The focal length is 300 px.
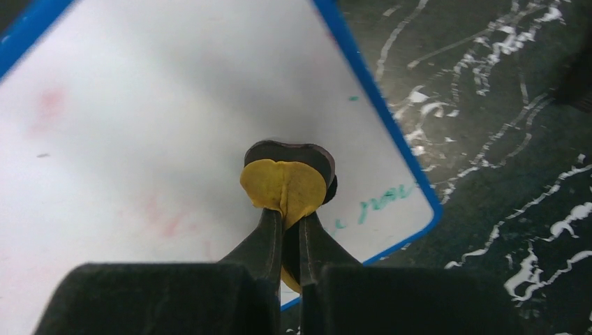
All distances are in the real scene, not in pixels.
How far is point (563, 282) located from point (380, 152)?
15.5 centimetres

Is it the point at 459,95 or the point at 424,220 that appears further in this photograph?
the point at 424,220

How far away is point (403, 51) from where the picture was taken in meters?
0.18

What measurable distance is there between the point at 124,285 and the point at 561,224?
9.89 inches

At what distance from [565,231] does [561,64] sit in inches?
4.16

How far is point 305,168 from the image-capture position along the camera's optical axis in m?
0.11

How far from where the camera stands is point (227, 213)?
0.18 m

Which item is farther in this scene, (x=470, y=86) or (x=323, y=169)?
(x=470, y=86)

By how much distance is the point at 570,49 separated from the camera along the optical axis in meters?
0.17

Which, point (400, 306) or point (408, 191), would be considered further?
point (408, 191)

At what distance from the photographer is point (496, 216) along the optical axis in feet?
0.65

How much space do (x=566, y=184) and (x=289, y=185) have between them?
0.616ft

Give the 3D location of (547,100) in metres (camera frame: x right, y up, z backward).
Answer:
(0.150, 0.042, -0.178)

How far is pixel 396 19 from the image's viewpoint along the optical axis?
17.8 centimetres

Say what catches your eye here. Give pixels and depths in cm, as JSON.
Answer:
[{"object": "green lettering", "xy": [381, 198], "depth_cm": 20.3}]

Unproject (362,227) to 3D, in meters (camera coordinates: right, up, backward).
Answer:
(0.046, -0.039, -0.209)

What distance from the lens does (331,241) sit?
0.10 meters

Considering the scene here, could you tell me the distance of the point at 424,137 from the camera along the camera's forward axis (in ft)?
0.63
